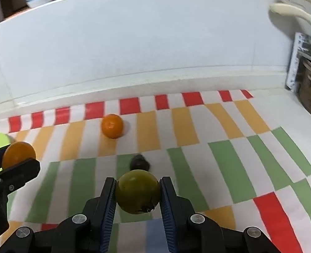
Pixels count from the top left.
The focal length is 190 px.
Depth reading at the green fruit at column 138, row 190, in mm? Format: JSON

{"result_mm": 101}

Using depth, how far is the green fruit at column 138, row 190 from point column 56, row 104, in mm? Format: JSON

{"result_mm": 357}

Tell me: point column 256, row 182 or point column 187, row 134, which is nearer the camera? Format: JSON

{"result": "point column 256, row 182"}

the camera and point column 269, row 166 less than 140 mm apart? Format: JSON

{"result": false}

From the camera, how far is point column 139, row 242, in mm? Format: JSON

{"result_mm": 182}

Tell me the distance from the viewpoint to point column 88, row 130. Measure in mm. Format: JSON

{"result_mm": 345}

